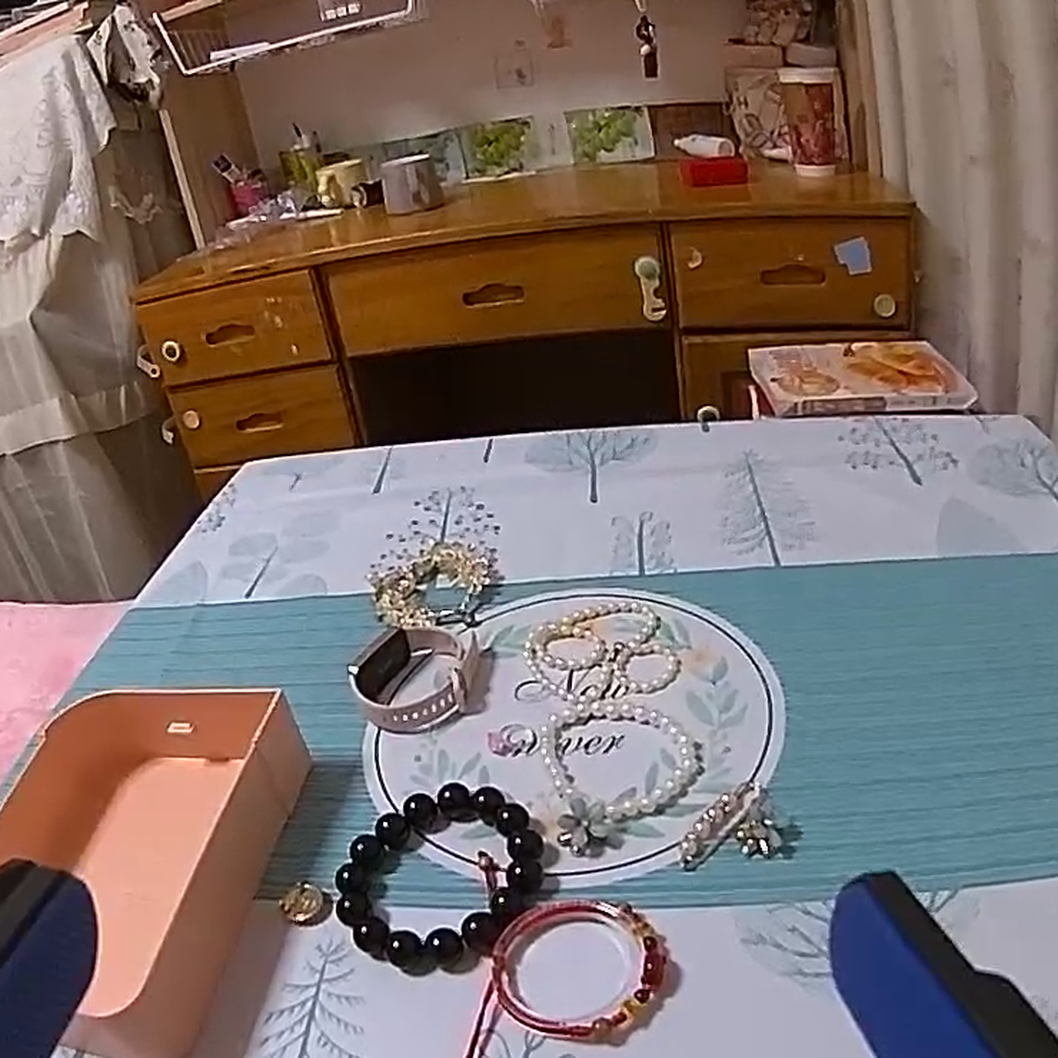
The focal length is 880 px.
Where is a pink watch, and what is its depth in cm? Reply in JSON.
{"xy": [376, 672], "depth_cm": 45.7}
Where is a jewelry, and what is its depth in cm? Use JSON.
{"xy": [512, 885], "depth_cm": 33.7}
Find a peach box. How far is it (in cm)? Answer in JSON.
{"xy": [162, 795], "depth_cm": 42.3}
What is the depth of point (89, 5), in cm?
114.4
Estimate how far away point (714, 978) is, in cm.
29.1
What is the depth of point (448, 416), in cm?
133.8
